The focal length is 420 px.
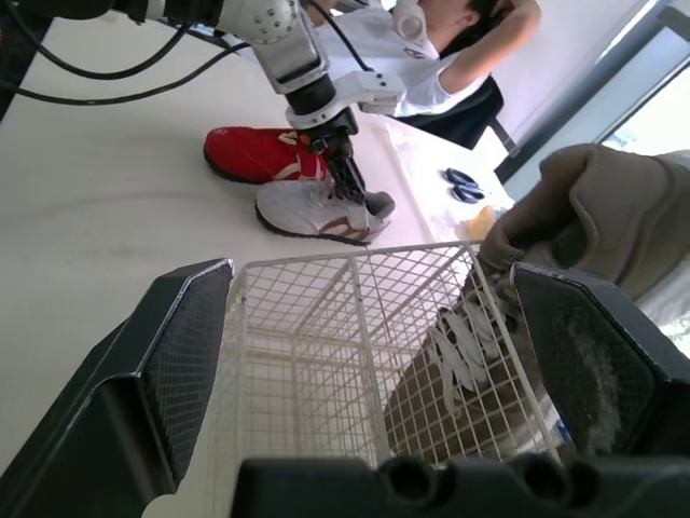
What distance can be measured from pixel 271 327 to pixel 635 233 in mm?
295

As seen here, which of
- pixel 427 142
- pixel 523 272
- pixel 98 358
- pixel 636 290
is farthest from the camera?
pixel 427 142

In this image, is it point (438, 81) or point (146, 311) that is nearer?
point (146, 311)

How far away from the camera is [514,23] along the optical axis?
925 mm

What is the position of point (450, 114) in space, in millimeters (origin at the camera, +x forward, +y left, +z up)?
(1064, -266, 348)

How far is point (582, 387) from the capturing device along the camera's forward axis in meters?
0.074

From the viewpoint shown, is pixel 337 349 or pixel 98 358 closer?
pixel 98 358

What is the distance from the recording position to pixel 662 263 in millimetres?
207

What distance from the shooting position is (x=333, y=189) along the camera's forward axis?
488mm

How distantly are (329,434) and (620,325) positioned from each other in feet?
1.058

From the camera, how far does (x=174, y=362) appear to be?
68 millimetres

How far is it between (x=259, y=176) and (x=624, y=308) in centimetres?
45.0

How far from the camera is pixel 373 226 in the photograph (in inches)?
20.18

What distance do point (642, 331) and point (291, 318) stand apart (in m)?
0.365

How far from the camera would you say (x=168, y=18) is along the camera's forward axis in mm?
338

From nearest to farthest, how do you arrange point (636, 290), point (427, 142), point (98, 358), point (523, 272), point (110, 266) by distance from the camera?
point (98, 358), point (523, 272), point (636, 290), point (110, 266), point (427, 142)

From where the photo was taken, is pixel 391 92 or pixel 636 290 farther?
pixel 391 92

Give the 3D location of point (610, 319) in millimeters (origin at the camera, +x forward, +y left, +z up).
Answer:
(68, -44, -11)

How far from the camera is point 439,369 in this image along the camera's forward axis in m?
0.297

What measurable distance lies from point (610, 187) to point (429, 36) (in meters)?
0.901

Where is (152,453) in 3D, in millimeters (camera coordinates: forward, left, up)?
(65, 30, -31)

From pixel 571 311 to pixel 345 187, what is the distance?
1.353 feet

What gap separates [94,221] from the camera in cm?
37.5
